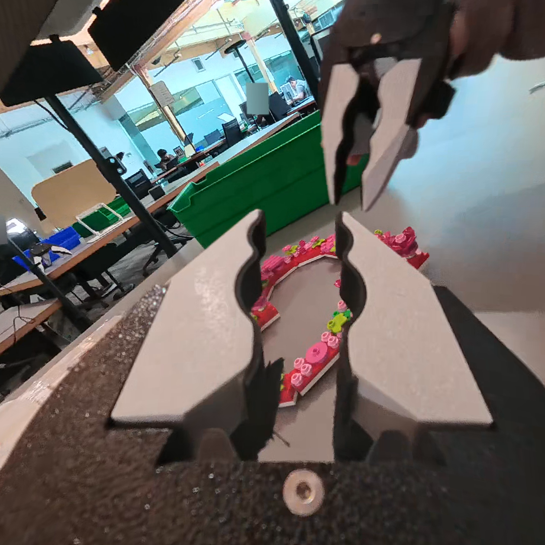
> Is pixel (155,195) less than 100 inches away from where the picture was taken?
yes
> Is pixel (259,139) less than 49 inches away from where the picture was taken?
no
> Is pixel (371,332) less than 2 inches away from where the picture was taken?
no
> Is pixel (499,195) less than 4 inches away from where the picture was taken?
no
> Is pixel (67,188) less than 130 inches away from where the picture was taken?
yes
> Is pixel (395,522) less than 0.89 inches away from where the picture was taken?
no
